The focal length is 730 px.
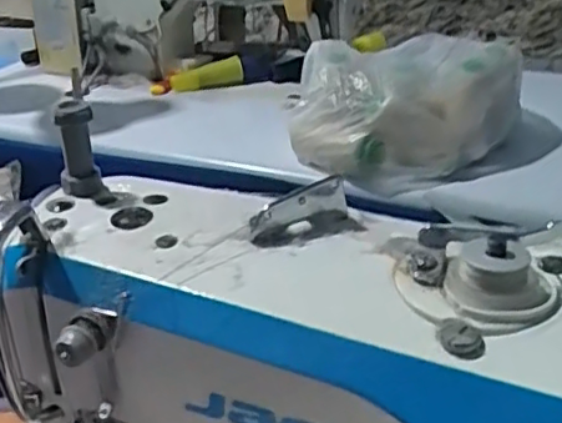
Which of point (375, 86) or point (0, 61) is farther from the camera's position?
point (0, 61)

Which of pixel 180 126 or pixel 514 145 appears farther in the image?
pixel 180 126

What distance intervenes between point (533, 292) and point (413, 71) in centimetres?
65.9

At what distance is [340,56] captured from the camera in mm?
957

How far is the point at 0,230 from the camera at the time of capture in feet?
0.85

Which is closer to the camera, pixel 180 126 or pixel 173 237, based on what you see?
pixel 173 237

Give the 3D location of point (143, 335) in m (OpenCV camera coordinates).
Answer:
(-0.050, 0.045, 0.261)

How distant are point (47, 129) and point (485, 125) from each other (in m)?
0.59

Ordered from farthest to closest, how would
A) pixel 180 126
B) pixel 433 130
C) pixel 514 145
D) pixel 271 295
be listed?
1. pixel 180 126
2. pixel 514 145
3. pixel 433 130
4. pixel 271 295

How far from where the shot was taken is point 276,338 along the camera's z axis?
0.793ft

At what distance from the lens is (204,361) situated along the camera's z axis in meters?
0.26

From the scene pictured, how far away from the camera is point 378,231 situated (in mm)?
282

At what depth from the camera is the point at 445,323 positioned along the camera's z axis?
0.23 meters

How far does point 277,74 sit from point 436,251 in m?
1.03

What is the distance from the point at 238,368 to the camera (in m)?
0.25

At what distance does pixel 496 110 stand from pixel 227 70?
494 mm

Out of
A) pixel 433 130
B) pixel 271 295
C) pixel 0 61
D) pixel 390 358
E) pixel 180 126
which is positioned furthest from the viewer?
pixel 0 61

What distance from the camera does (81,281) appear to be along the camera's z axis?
0.27 m

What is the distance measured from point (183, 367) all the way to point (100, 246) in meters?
0.06

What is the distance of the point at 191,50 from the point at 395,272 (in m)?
1.17

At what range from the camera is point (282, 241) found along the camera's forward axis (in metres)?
0.28

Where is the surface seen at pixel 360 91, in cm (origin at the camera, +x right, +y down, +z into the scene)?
(8.9, -13.5, 85.2)

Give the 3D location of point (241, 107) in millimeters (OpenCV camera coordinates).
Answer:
(-62, -159, 1139)
